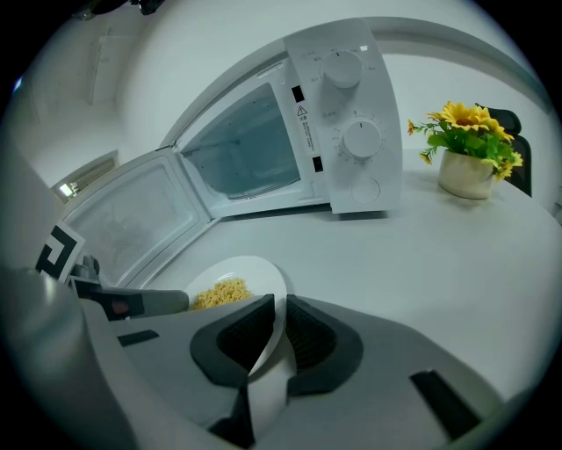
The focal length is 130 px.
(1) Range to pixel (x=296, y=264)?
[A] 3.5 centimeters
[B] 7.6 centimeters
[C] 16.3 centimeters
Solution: [C] 16.3 centimeters
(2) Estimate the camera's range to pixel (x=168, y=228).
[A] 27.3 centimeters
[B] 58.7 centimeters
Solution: [A] 27.3 centimeters
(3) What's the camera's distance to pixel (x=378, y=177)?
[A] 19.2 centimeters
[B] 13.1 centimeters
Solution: [B] 13.1 centimeters
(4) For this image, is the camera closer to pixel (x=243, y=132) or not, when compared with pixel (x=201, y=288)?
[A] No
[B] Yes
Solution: [A] No
